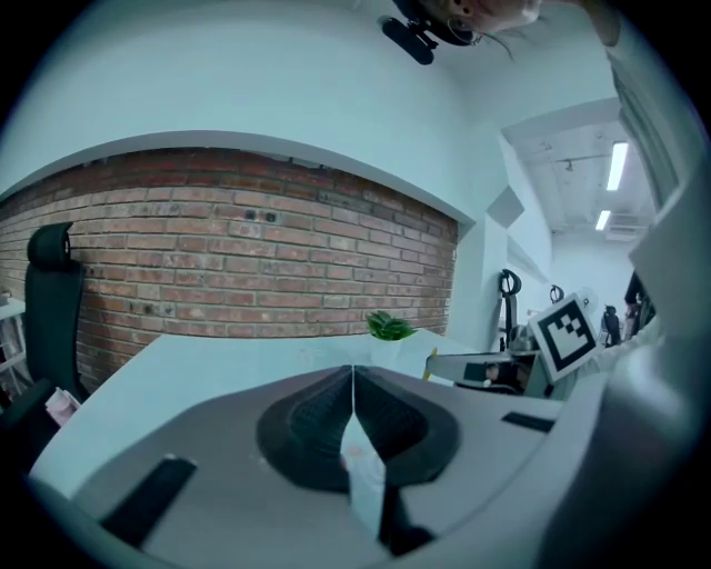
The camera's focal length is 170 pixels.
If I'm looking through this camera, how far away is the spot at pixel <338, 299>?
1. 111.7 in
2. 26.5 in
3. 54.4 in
2. 26.5 in
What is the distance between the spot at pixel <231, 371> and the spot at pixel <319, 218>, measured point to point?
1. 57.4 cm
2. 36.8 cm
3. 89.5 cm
1. 57.4 cm
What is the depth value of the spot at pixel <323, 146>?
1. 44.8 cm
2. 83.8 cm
1. 44.8 cm
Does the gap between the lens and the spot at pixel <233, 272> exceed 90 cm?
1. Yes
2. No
2. No
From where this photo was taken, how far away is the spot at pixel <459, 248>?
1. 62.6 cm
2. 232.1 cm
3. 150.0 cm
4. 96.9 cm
4. 96.9 cm
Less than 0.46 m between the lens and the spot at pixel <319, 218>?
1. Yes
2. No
2. No
